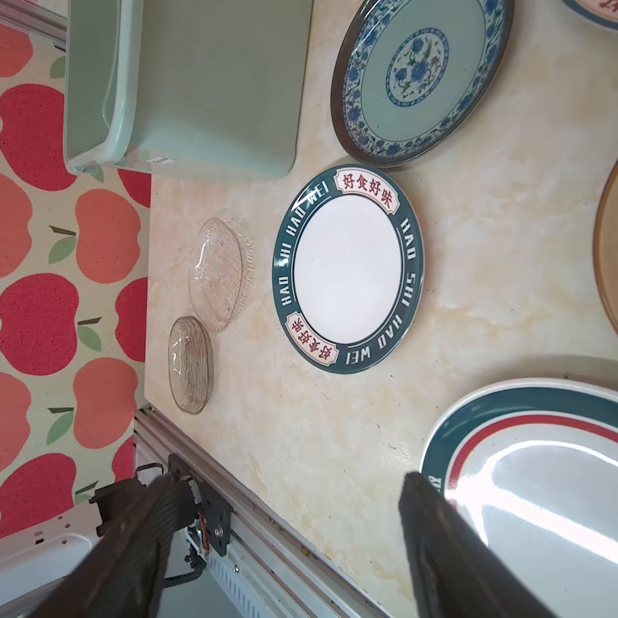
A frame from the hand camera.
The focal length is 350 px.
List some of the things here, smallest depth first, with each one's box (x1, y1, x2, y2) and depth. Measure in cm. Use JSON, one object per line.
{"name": "blue floral plate", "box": [331, 0, 513, 167], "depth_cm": 28.5}
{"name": "light green plastic bin", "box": [64, 0, 312, 180], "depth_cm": 30.4}
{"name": "white oval plate", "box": [272, 164, 424, 374], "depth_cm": 33.5}
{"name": "white plate green rim", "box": [272, 164, 424, 374], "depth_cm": 33.8}
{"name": "clear glass dish", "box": [189, 217, 249, 333], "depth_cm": 50.6}
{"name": "clear glass dish", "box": [168, 316, 213, 415], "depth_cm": 56.1}

